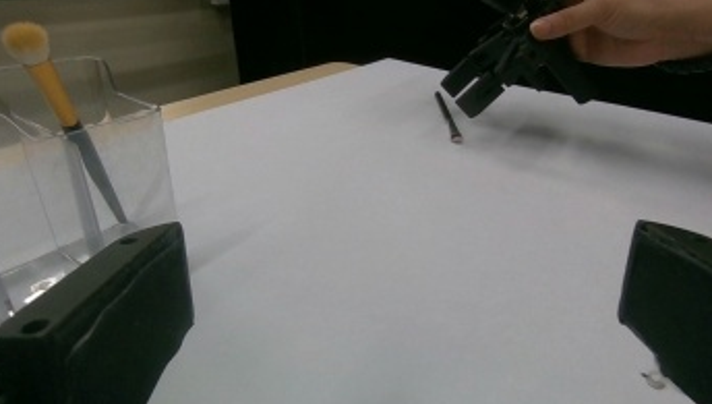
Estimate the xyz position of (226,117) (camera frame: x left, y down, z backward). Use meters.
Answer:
(0.130, -0.085, -0.455)

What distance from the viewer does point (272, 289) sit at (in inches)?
9.45

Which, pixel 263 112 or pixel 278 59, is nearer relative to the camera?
pixel 263 112

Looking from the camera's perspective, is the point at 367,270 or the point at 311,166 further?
the point at 311,166

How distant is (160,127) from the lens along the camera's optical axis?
218mm

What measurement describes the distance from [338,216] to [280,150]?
11.6cm

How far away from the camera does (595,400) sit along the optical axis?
19.0 cm

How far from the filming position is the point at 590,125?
498mm

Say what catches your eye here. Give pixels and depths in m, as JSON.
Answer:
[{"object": "orange brush", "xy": [54, 85], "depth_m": 0.164}]

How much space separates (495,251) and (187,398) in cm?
19.4

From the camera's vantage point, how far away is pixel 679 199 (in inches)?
14.18

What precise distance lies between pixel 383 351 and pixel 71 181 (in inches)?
6.17

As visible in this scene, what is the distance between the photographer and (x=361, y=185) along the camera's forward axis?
0.349m

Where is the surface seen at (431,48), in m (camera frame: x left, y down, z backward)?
(-0.223, -0.452, -1.330)

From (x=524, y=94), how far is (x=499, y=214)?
321 mm

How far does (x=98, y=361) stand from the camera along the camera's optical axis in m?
0.063

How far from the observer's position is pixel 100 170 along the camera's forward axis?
0.662 feet

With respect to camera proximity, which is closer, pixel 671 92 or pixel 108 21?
pixel 671 92
